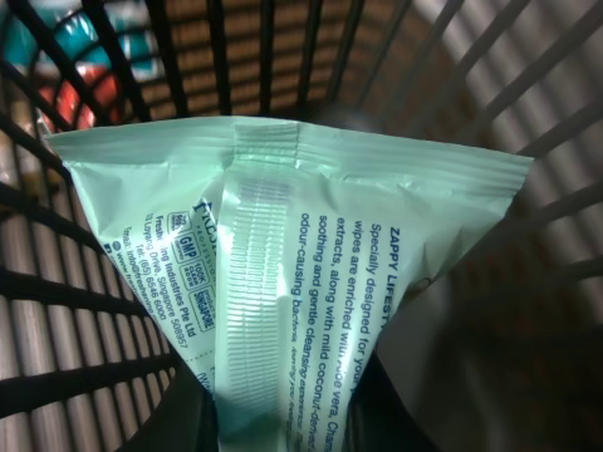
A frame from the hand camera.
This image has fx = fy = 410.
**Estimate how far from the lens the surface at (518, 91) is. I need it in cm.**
About 22.6 cm from the camera.

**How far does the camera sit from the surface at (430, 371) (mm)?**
Estimated at 326 mm.

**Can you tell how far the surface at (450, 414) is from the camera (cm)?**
The surface at (450, 414) sits about 31.8 cm away.

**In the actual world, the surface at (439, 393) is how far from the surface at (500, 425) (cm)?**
Close to 4.9 cm.

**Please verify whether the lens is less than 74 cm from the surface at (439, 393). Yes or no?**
yes

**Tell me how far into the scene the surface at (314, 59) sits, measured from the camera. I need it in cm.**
About 29.9 cm.

